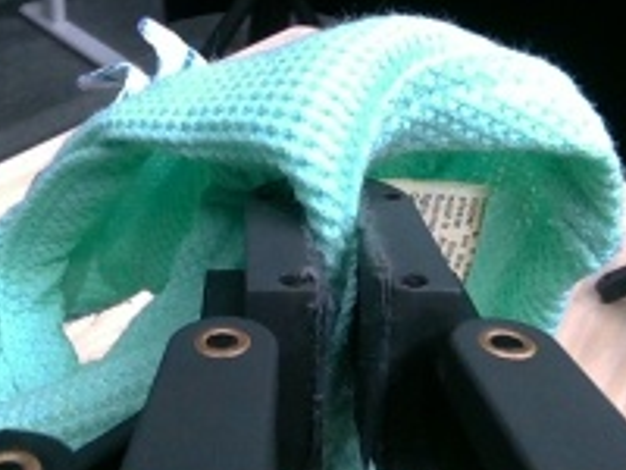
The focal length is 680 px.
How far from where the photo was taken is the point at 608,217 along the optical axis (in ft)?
0.396

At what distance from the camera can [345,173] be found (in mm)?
93

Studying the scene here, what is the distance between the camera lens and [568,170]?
122mm

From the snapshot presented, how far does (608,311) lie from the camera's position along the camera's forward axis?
515 mm

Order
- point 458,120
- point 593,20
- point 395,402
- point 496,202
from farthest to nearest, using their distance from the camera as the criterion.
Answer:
point 593,20
point 496,202
point 458,120
point 395,402

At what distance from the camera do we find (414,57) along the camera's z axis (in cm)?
10.2

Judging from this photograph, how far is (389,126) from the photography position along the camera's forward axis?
103 mm

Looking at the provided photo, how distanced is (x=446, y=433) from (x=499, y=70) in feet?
0.191

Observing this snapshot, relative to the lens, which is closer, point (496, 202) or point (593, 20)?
point (496, 202)

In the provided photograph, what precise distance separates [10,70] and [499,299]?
184.1cm

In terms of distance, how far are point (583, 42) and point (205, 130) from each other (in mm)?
1210

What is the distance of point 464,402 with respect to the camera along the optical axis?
6.9 cm

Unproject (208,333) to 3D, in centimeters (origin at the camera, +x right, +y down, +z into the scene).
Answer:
(-1.1, 1.1, 7.3)

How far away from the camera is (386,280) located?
0.263ft

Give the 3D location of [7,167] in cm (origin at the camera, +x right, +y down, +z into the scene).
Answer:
(-23.7, -5.2, 50.8)

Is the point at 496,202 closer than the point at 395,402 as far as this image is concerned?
No

